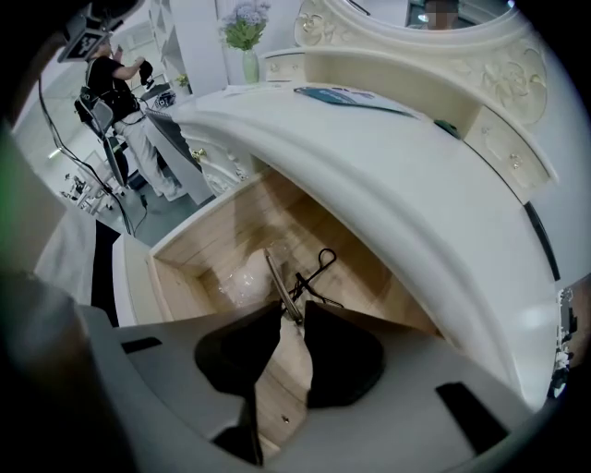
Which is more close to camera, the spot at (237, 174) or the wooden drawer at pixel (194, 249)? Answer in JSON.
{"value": "wooden drawer at pixel (194, 249)"}
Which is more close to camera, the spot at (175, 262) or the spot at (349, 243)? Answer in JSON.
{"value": "spot at (175, 262)"}
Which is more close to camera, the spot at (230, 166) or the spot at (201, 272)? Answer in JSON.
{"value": "spot at (201, 272)"}
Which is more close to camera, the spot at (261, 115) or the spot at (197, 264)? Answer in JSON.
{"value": "spot at (261, 115)"}
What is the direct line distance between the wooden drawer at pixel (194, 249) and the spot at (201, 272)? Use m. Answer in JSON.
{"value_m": 0.045}
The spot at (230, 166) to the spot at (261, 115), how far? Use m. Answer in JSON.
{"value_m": 0.147}
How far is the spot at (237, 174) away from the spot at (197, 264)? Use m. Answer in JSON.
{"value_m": 0.144}
